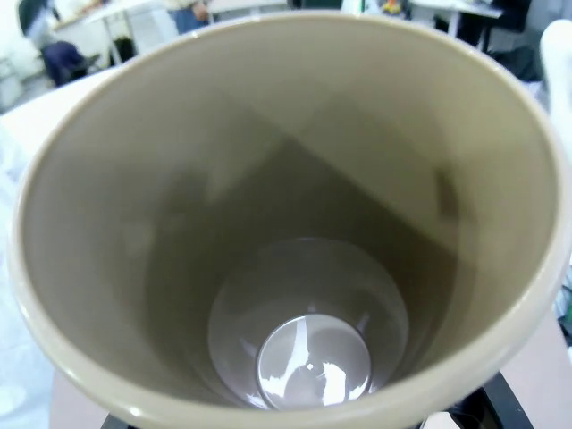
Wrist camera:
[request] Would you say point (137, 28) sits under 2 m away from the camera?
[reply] no
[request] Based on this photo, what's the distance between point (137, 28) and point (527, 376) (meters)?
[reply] approximately 3.76 m
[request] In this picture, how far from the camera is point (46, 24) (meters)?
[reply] approximately 2.87 m
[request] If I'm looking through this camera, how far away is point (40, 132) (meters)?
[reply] approximately 0.70 m
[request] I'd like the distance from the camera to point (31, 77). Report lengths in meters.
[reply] approximately 4.08 m
